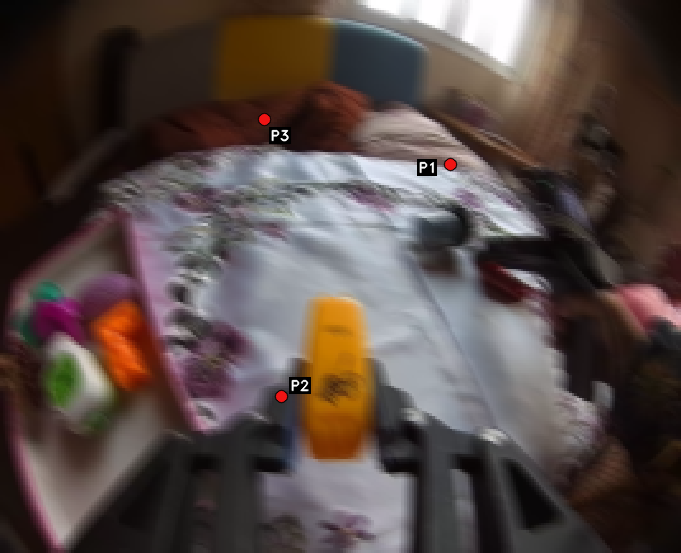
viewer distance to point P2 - 8.7 cm
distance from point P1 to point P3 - 47.3 cm
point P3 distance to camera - 52.8 cm
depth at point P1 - 53.5 cm
